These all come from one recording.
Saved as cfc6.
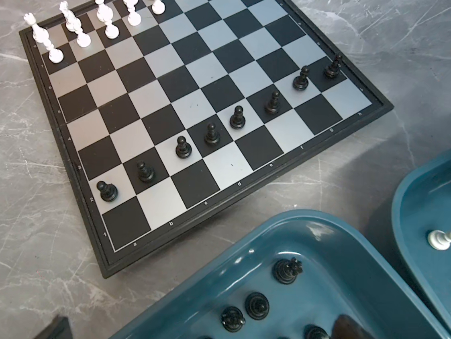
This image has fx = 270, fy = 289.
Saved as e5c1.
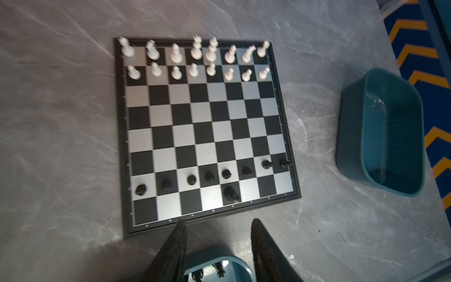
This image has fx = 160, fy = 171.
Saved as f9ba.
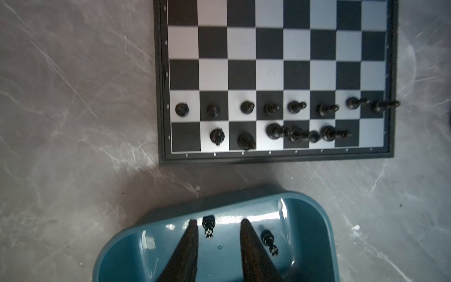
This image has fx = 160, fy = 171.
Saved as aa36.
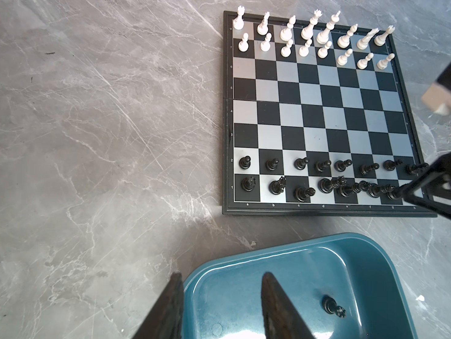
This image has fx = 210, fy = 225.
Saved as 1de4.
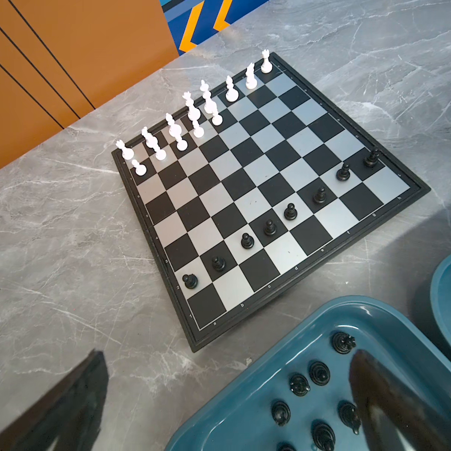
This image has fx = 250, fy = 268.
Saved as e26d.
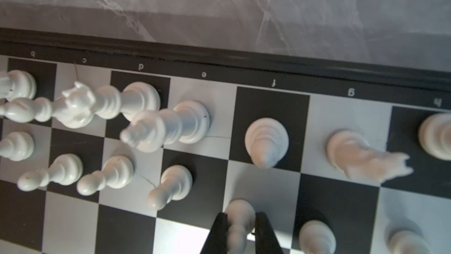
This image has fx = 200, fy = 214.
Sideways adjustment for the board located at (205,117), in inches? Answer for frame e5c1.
left 1.0

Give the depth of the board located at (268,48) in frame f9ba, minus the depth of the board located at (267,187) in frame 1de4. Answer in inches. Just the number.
-5.2

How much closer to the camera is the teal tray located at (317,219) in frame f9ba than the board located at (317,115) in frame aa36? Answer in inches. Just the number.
5.7

